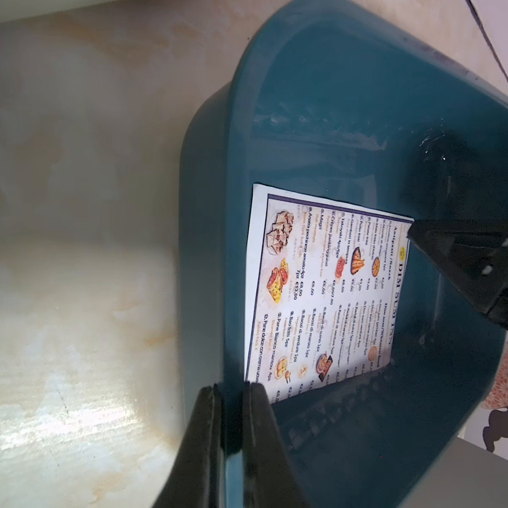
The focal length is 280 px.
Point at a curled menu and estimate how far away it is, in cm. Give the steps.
Location: (326, 251)
Endpoints: (307, 390), (333, 200)
Apparent size = √((333 − 307)² + (390 − 200)²) = 192 px
Real size ≈ 13.3 cm
Distance = focal length × real size ÷ apparent size = 280 × 13.3 ÷ 192 = 19.4 cm
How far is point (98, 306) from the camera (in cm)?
12.8
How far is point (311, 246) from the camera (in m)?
0.196
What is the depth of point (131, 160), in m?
0.127
